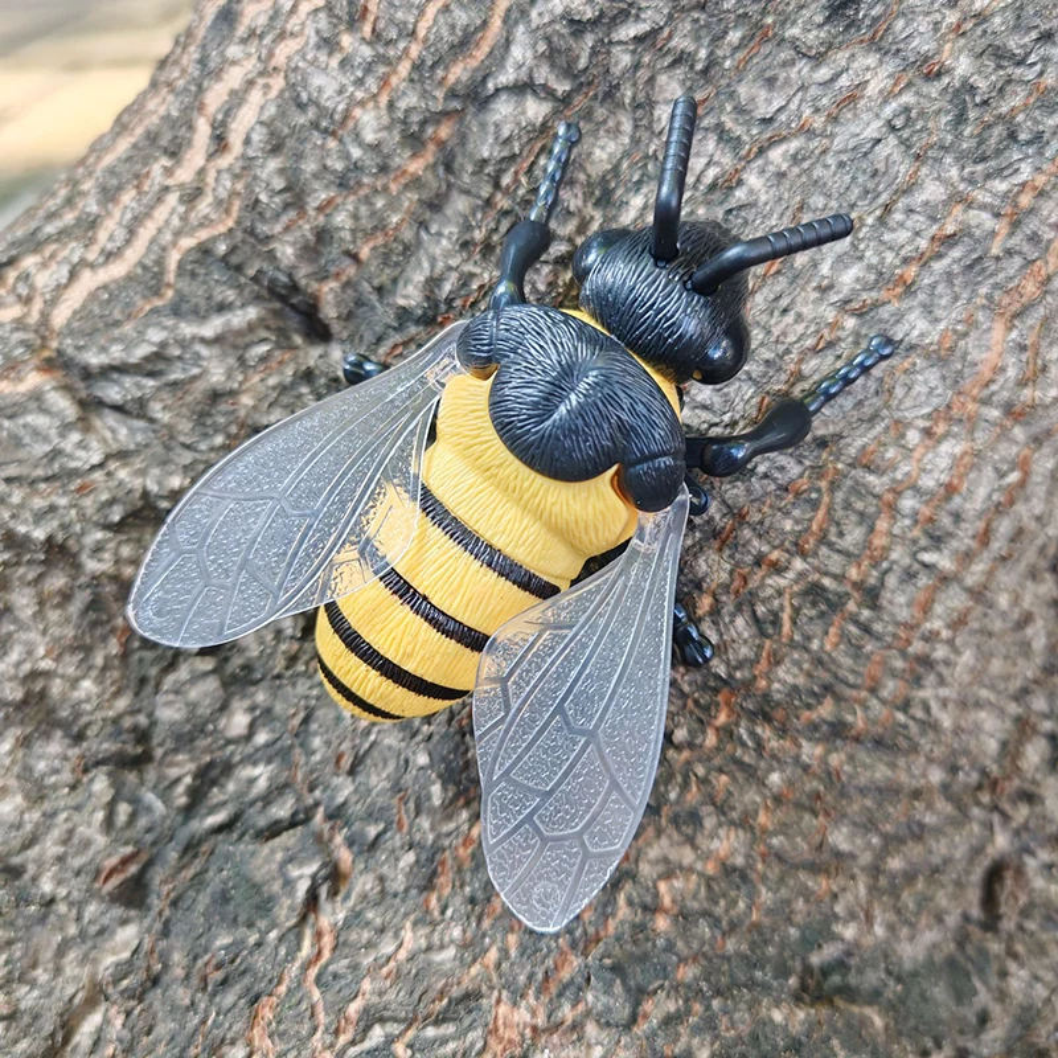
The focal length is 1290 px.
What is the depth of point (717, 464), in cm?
23.1
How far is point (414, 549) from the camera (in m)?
0.23
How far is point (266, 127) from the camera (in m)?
0.25
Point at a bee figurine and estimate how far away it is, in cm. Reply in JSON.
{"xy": [505, 527], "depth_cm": 22.5}
